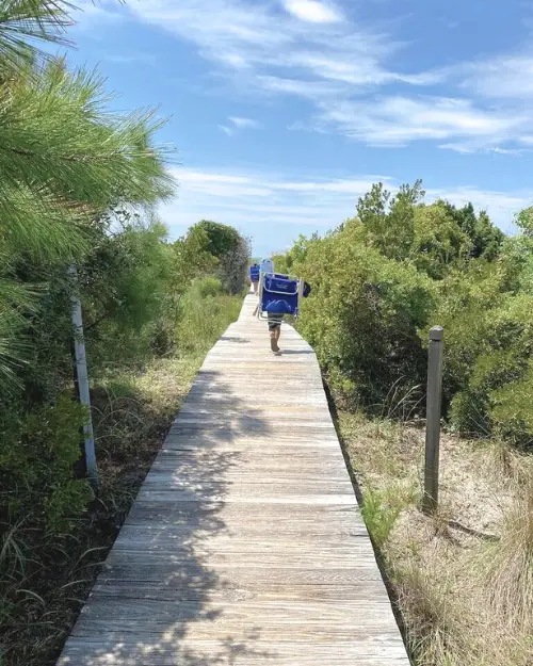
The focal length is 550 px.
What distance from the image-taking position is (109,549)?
3133mm

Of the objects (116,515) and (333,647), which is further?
(116,515)

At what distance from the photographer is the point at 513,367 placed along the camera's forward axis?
18.0 feet

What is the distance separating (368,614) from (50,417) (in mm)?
1863

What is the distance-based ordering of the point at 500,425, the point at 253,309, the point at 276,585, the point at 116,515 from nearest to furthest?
the point at 276,585, the point at 116,515, the point at 500,425, the point at 253,309

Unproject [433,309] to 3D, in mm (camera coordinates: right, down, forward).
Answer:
(1975, -278, 6469)

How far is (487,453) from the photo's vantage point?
5156mm

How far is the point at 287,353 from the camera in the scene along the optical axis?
7637 millimetres

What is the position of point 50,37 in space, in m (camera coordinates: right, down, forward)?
(-0.69, -0.94, 1.74)

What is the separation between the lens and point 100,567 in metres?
2.94

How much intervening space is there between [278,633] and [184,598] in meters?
0.45

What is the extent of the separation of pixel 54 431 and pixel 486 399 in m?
4.35

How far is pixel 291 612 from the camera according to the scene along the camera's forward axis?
2.28 meters

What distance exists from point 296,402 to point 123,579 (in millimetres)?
2982

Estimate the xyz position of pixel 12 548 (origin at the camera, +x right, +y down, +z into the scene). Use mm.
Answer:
(-1324, 1122, 2846)

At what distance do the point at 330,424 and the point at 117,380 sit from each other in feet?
8.50

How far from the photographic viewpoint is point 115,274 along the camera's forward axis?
13.5 ft

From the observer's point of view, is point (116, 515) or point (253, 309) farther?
point (253, 309)

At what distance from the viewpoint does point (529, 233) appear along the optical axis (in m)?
11.9

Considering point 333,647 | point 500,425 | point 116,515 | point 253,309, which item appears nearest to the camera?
point 333,647

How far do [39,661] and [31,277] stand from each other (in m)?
1.91

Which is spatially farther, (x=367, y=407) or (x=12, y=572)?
(x=367, y=407)

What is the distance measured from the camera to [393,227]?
36.7ft
